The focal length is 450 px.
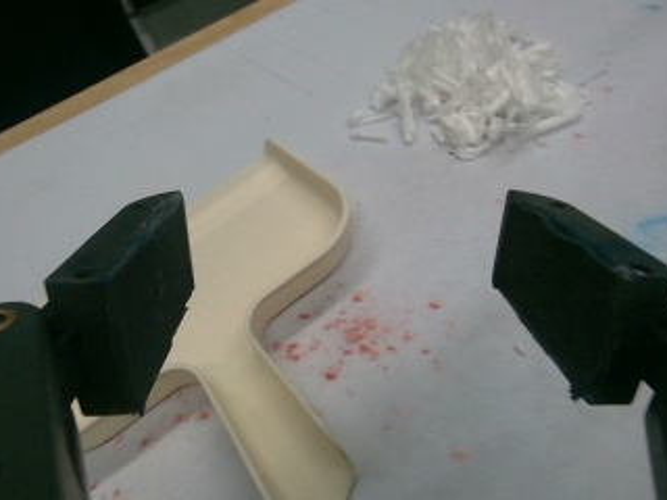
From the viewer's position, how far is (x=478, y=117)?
235mm

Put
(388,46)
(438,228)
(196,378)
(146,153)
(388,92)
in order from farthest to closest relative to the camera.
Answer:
(388,46) > (146,153) > (388,92) > (438,228) > (196,378)

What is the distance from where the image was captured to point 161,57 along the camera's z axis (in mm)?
458

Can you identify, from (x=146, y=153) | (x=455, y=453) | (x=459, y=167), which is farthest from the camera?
(x=146, y=153)

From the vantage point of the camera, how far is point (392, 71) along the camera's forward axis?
30.0 cm

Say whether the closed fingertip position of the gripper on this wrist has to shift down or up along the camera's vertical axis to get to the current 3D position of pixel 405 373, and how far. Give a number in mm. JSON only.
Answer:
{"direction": "down", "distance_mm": 51}

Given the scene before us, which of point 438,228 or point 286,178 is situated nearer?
point 438,228

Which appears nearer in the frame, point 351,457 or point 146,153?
point 351,457

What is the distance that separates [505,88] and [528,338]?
0.522 feet

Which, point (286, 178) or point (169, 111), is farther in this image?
point (169, 111)

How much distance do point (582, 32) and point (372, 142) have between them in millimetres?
158

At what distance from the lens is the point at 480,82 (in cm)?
25.8

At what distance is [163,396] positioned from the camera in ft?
0.60

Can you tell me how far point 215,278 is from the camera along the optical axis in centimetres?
22.0

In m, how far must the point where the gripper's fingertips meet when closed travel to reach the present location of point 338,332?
0.09

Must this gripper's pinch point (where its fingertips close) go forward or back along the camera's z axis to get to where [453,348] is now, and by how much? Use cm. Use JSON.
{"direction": "forward", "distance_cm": 6.4}

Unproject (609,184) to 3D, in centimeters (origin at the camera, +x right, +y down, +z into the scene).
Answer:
(12.5, -3.0, 20.7)

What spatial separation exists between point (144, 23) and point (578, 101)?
157.2 cm

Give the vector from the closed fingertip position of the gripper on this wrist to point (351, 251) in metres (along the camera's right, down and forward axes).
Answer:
(0.006, 0.005, 0.105)

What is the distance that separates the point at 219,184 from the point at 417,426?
0.573 ft

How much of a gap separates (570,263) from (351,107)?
22.9 cm

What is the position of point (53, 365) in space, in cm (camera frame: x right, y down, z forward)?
(-4.0, 1.6, 6.3)

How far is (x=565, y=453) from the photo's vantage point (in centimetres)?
14.3

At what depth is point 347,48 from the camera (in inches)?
13.50

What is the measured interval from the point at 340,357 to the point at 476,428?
55 mm

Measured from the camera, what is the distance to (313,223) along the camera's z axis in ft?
0.74

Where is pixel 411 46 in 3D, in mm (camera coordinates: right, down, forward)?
(52, -135, 301)
